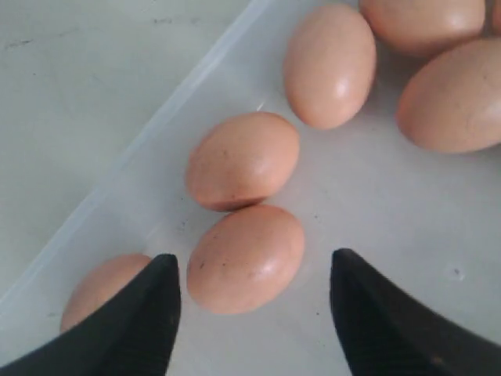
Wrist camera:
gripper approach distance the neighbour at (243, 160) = 55 millimeters
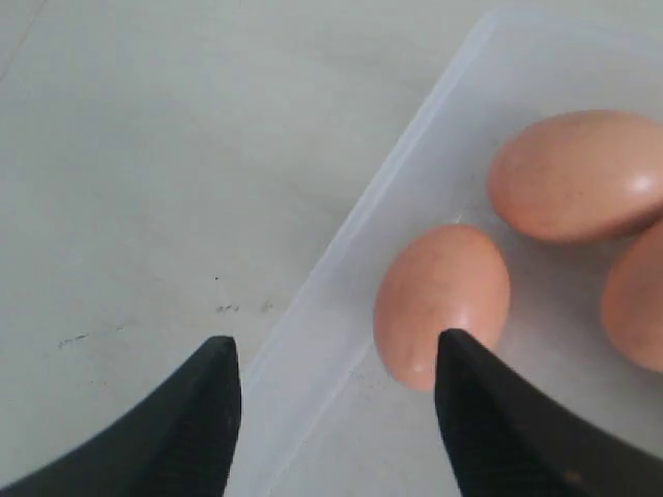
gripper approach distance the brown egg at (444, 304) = 38 millimeters
